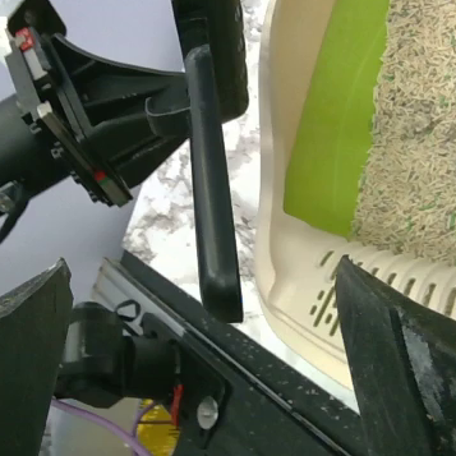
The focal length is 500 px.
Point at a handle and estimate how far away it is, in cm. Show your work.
Position in the image: (213, 185)
Edges: (193, 187), (228, 183)
Apparent size = sqrt((228 - 193)**2 + (187 - 183)**2) = 35 px
Actual size ~ 1.1 cm
Distance = focal length * actual size / apparent size = 500 * 1.1 / 35 = 15.7 cm
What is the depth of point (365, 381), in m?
0.121
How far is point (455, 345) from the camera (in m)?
0.083
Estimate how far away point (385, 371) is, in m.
0.107
